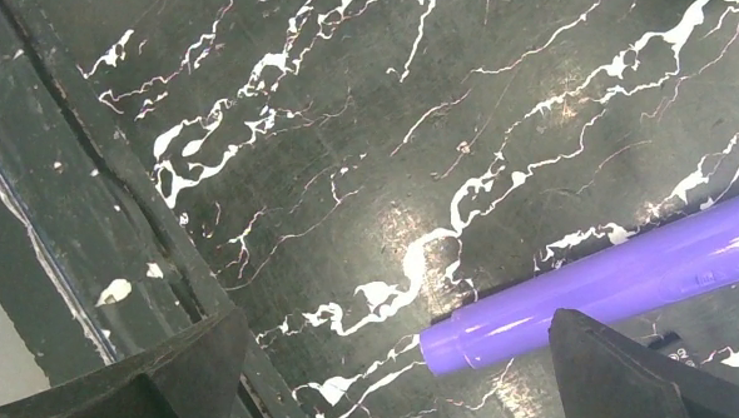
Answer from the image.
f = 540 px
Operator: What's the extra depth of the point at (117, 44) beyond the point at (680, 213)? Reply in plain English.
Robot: Measured from the camera, the point at (117, 44) sits behind the point at (680, 213) by 9.8 cm.
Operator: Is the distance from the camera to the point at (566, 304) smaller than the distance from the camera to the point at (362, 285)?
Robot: Yes
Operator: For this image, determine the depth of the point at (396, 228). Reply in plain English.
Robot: The camera depth at the point at (396, 228) is 29.3 cm.
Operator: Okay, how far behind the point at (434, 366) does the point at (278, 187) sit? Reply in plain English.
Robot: The difference in camera distance, the point at (278, 187) minus the point at (434, 366), is 5.4 cm.
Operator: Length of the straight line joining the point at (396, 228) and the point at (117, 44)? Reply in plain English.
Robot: In the real scene, the point at (396, 228) and the point at (117, 44) are separated by 20.8 cm, point to point.
